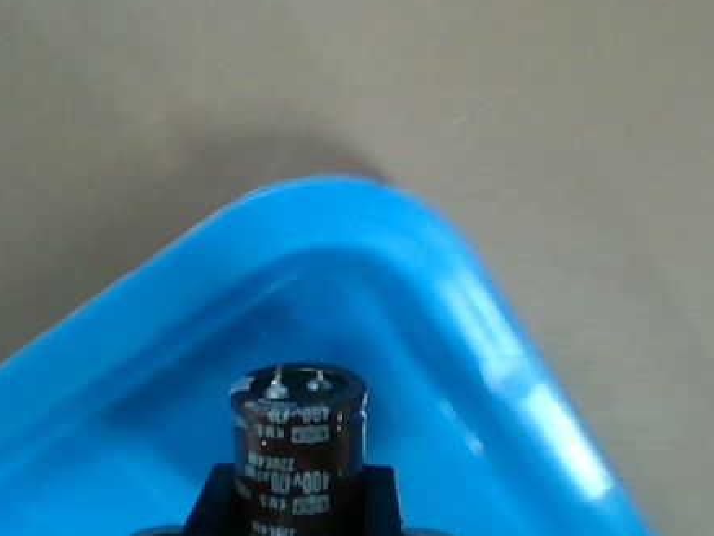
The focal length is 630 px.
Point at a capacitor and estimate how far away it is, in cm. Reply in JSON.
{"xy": [297, 411], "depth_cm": 12.4}
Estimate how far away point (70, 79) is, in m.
0.15
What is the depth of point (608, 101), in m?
0.15
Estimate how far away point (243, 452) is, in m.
0.13
